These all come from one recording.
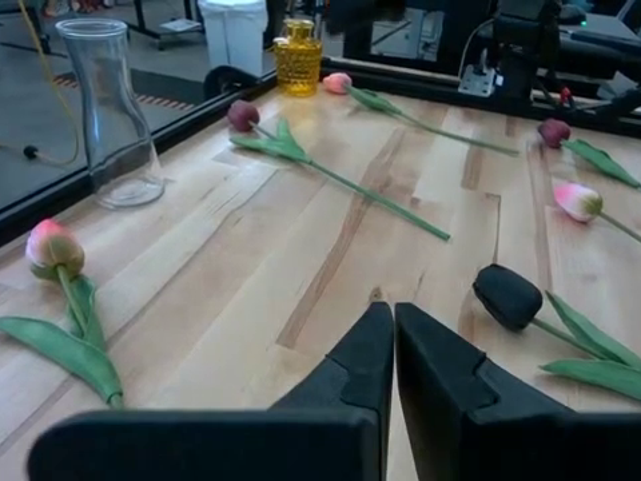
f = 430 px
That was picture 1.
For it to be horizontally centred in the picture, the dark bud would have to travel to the left.
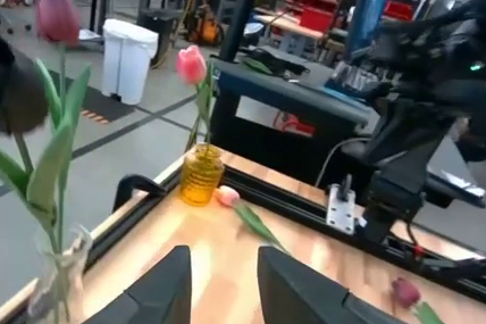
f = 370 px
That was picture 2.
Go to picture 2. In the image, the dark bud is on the left.
